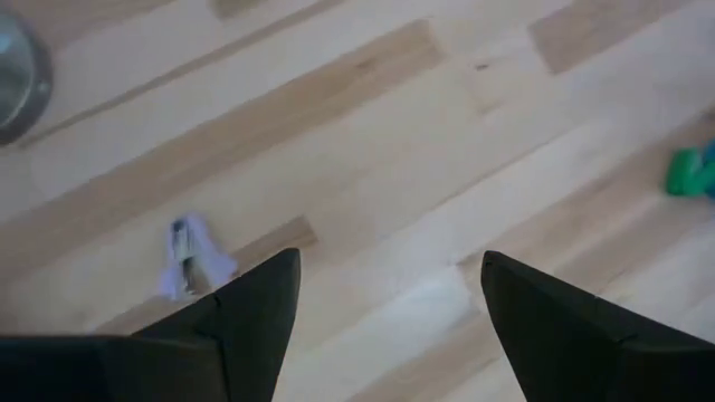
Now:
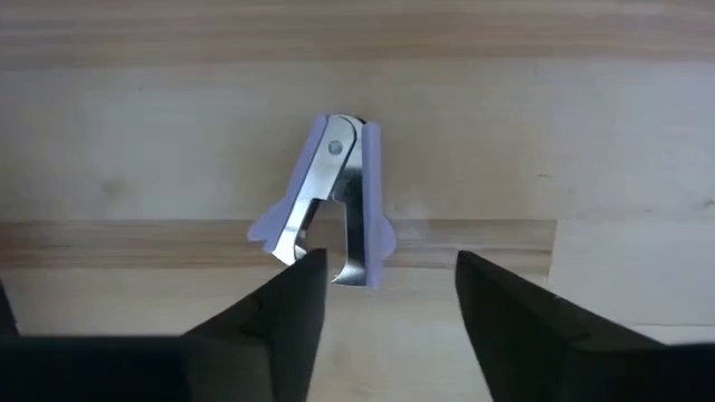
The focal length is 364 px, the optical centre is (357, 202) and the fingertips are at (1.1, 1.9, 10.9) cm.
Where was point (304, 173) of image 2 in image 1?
[171, 252]
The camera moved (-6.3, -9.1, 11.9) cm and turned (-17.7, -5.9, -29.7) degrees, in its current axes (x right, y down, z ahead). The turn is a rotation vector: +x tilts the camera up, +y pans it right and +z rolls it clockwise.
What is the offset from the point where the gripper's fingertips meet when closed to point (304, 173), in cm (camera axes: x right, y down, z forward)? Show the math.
In image 1: (171, 252)
Lens distortion: small
Without the rotation = (171, 252) rotated by (17.7, 5.9, 29.7) degrees = (236, 54)
Parallax in y = 54 - 173 = -119 px
Pixels from centre = 54 - 202 = -148 px
Depth = (focal length * move down - pixels from centre * move ahead) / parallax = (364 * (-9.1) - (-148) * 11.9) / (-119) = (-3312.4 - (-1761.2)) / (-119) = -1551.2 / (-119) = 13.0 cm
Right of the camera = (x - centre x) * depth / focal length = (304 - 357) * 13.0 / 364 = -1.9 cm
Down from the camera = (y - centre y) * depth / focal length = (173 - 202) * 13.0 / 364 = -1.0 cm
From the fingertips = (right, down, depth) - fingertips = (-1.9, -1.0, 13.0) - (1.1, 1.9, 10.9) = (-3.0, -2.9, 2.1) cm
Is that point where the fingertips would close? no
